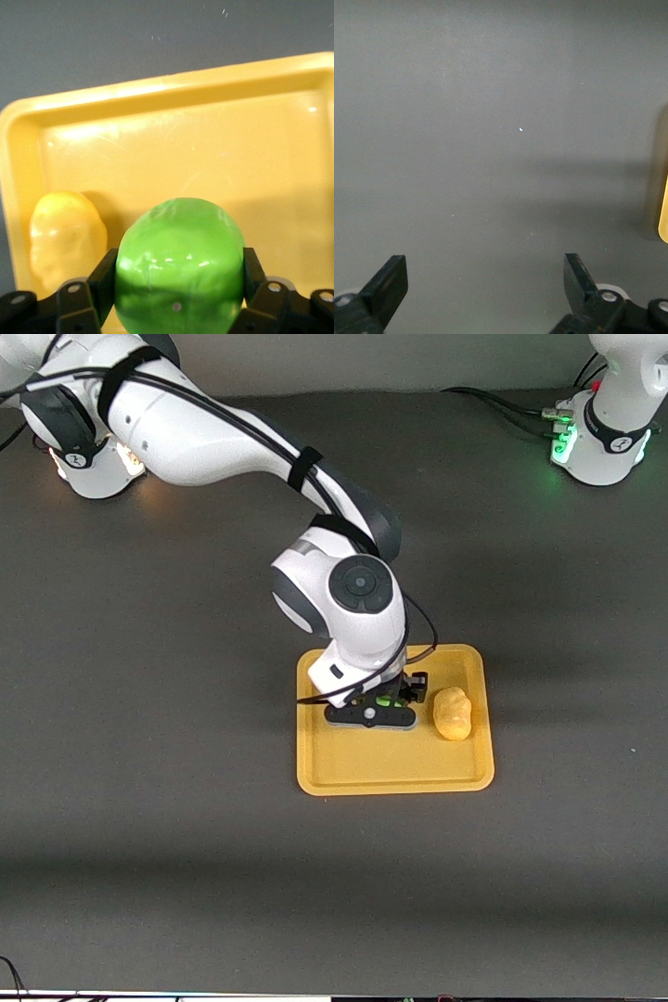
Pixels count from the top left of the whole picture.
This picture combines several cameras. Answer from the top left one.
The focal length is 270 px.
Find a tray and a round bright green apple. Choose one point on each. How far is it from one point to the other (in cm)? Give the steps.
Tray: at (199, 97), depth ≈ 24.5 cm
Round bright green apple: at (179, 275), depth ≈ 11.4 cm
Gap across the image ≈ 11.0 cm
Depth gap = 24.5 − 11.4 = 13.1 cm
Distance = √(gap across the image² + depth gap²) = √(11.0² + 13.1²) = 17.1 cm
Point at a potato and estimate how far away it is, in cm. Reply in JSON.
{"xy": [67, 240], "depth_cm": 21.7}
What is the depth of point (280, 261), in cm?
25.8
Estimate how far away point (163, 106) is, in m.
0.253
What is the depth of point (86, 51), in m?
0.264
